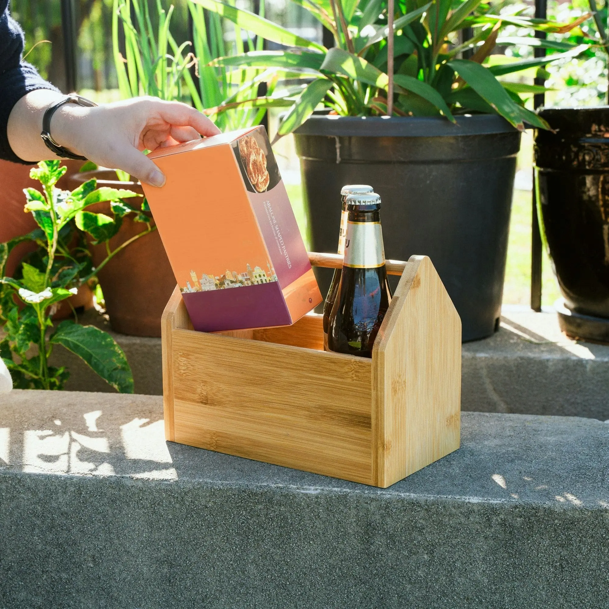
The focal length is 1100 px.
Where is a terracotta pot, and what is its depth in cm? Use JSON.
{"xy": [131, 268], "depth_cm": 143.8}
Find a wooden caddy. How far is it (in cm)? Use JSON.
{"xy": [322, 387], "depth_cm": 94.8}
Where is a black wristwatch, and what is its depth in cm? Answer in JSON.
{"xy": [47, 125], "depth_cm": 103.3}
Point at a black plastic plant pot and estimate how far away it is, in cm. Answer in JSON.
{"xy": [422, 196], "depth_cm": 132.5}
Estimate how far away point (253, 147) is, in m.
0.94
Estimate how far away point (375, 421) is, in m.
0.93
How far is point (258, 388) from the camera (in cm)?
98.4
